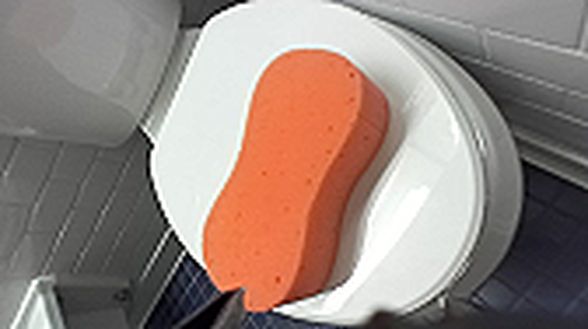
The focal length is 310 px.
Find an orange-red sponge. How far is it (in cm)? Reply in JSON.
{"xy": [295, 176], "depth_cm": 24.5}
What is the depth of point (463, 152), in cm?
23.2
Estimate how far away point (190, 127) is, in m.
0.464
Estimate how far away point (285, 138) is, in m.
0.258
